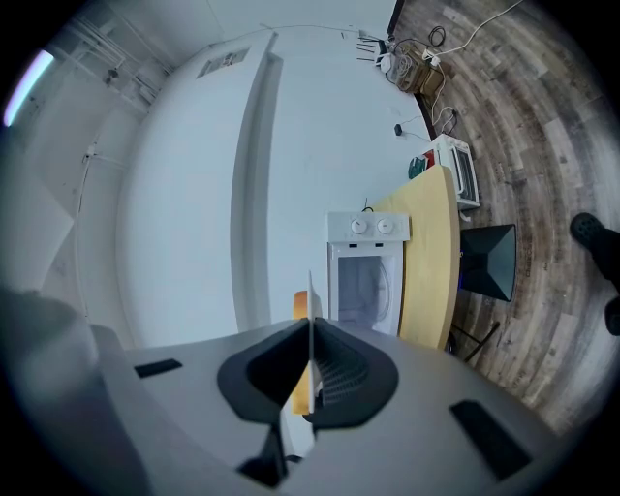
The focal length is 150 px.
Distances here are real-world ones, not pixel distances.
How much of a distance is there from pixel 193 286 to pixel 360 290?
1002 mm

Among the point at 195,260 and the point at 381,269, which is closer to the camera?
the point at 381,269

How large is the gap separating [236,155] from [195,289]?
0.87 metres

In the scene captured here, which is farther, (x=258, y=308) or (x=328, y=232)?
(x=258, y=308)

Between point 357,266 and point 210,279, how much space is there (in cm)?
82.9

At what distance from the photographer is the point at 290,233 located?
88.7 centimetres

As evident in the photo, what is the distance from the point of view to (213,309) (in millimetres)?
765

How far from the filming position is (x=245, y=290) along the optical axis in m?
0.90

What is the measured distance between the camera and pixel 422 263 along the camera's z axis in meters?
0.34

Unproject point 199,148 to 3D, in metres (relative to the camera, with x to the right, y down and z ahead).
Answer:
(-0.786, -0.695, 0.756)

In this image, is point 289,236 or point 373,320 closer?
point 373,320

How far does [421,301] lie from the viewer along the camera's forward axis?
33.8 centimetres

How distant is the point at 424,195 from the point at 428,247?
13.7 centimetres

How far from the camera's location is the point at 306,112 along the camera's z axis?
0.86 metres

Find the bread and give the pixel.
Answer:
(301, 308)

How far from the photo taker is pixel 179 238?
0.78 m

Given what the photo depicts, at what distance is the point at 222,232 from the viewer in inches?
29.40

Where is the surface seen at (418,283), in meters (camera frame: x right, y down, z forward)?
(0.306, 0.101, 0.358)
